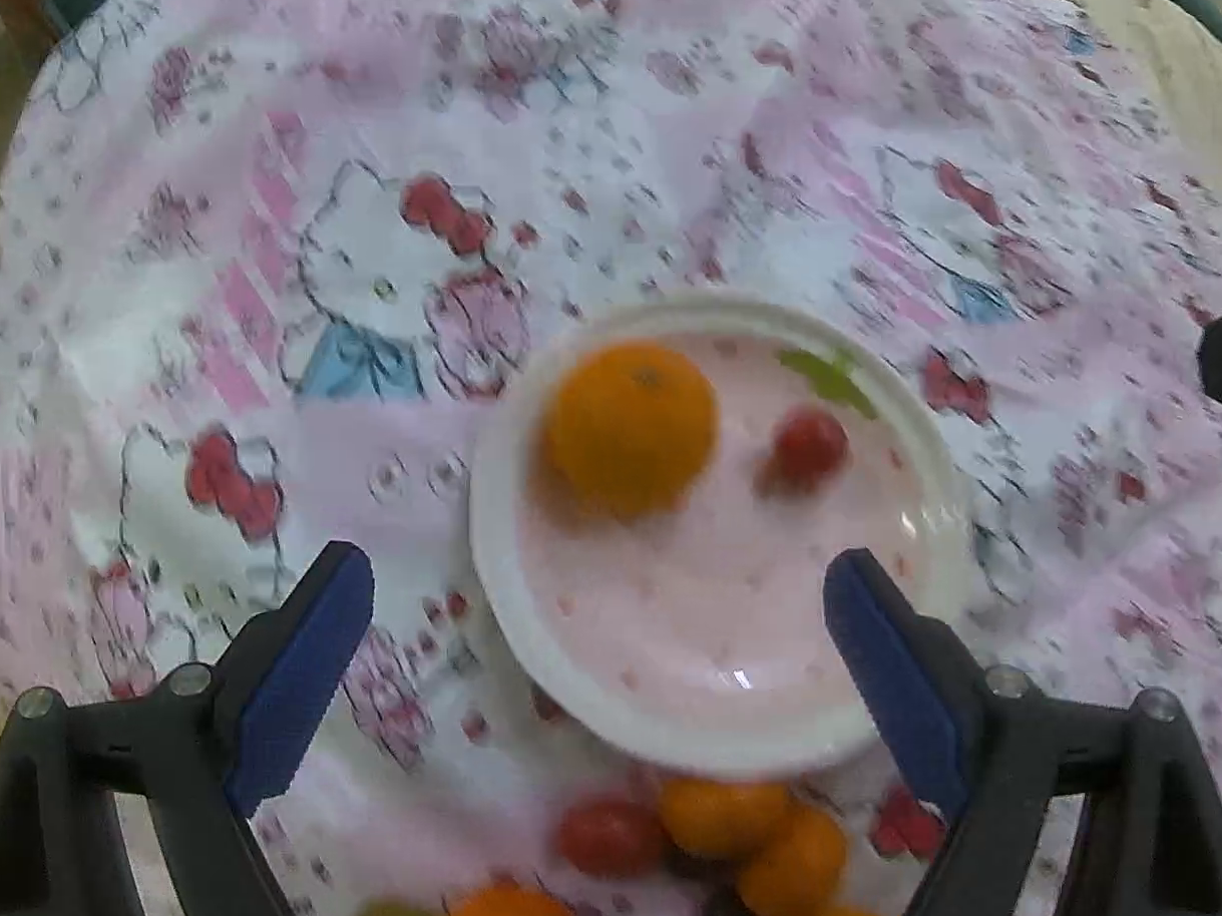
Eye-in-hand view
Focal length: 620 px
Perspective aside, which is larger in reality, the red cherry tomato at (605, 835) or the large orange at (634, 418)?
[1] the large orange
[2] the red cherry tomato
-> 1
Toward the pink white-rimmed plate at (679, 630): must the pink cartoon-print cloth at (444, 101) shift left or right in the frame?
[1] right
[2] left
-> 1
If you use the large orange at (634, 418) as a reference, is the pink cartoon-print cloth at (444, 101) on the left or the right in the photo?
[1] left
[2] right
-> 1
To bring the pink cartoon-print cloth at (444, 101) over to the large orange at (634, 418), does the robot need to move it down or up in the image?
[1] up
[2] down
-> 2
